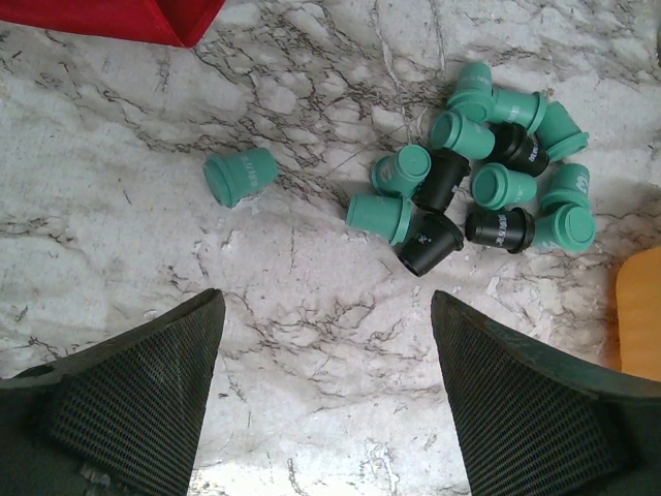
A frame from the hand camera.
The distance from the camera to point (135, 153) is 10.7 inches.
Given point (481, 237) and point (252, 169), the farther one from the lens is point (481, 237).
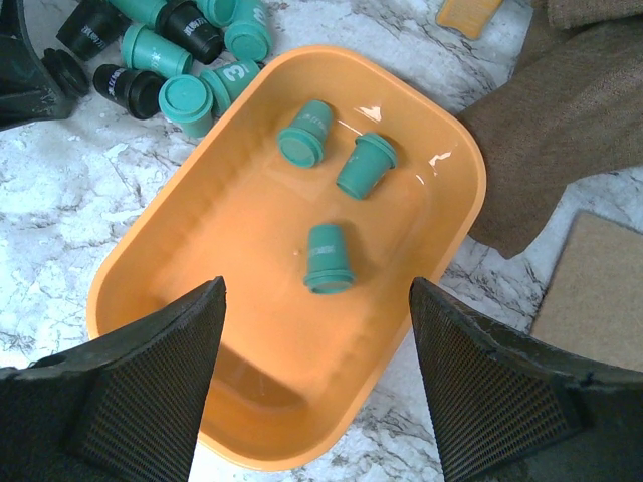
The distance from the camera to point (398, 34) is 13.4 inches.
Given point (615, 292) and point (304, 422), the farther one from the lens is point (615, 292).
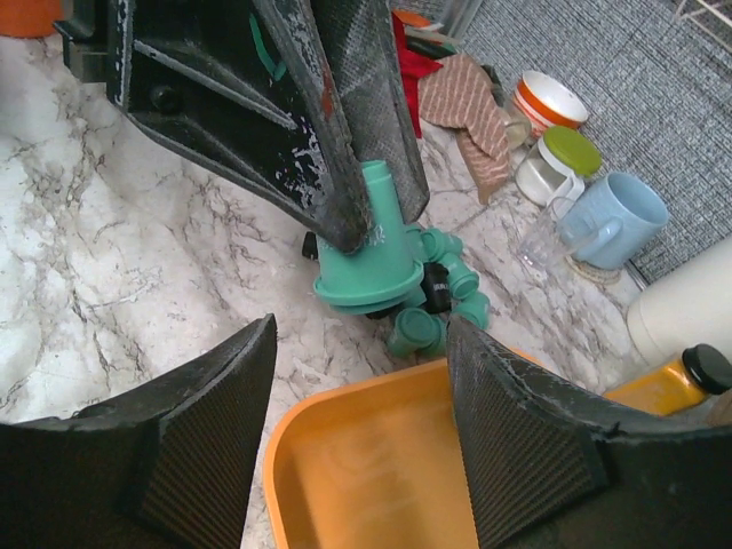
The distance from the camera to point (532, 61) is 29.5 inches.
Given point (190, 144) and point (28, 396), the farther one from the lens is point (28, 396).
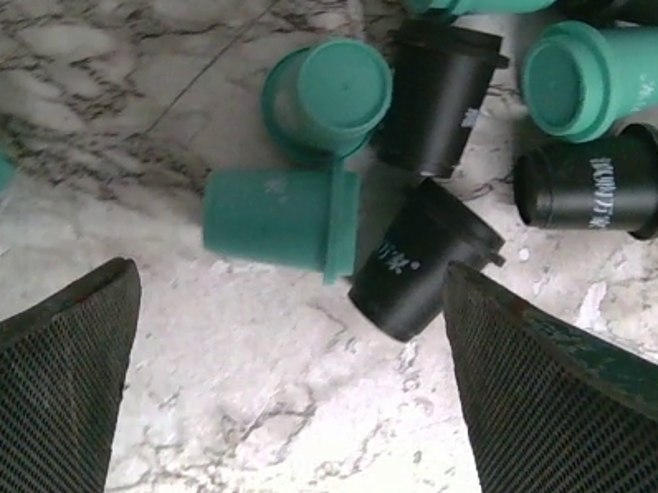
The distance from the camera to point (321, 214) is 6.8 inches.
Given point (523, 321) and point (617, 57), the farther one from the lens is point (617, 57).
